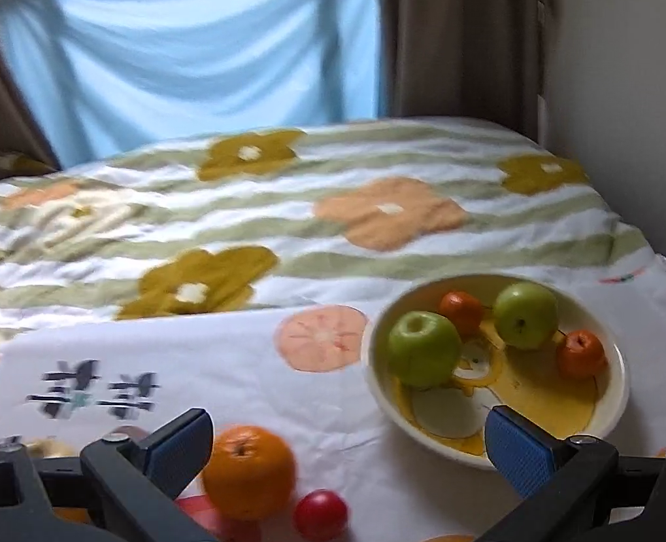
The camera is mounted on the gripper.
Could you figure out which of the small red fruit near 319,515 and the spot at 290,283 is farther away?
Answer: The spot at 290,283
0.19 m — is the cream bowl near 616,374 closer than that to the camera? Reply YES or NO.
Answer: NO
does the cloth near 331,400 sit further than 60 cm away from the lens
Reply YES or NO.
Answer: NO
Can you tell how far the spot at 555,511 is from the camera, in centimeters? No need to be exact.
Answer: Around 7 cm
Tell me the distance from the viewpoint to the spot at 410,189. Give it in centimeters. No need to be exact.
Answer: Around 101 cm
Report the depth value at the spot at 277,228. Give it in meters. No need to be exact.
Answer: Around 0.91 m
